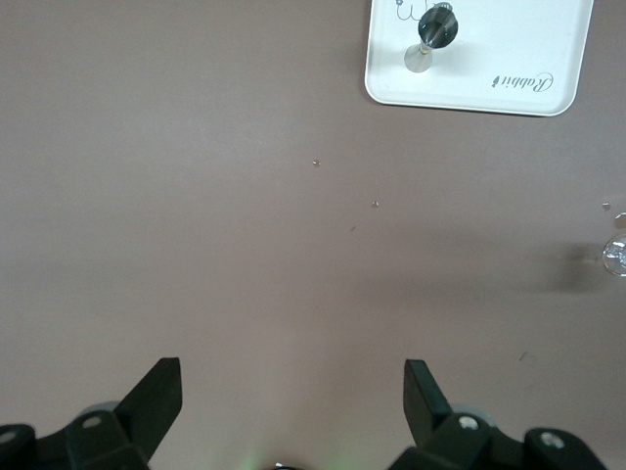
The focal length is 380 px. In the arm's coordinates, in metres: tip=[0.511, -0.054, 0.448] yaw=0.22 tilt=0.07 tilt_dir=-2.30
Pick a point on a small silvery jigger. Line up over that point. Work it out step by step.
Small silvery jigger: at (427, 40)
Spot straight below the gripper: (325, 241)
Gap right in the image ≈ 0.131 m
Gap up in the image ≈ 0.263 m
Image right, in the arm's axes = (cos(yaw), sin(yaw)) = (cos(0.22), sin(0.22)) = (0.976, 0.218)
Image up, in the arm's axes = (-sin(yaw), cos(yaw)) = (-0.218, 0.976)
Move = gap right × image right + gap up × image up = 0.131 × (0.976, 0.218) + 0.263 × (-0.218, 0.976) = (0.071, 0.285) m
Target = tip + move = (0.511, -0.054) + (0.071, 0.285) = (0.582, 0.231) m
Length of the move = √(0.071² + 0.285²) = 0.294 m
Lined up before moving (within 0.02 m)? 0.294 ≥ 0.02, so no
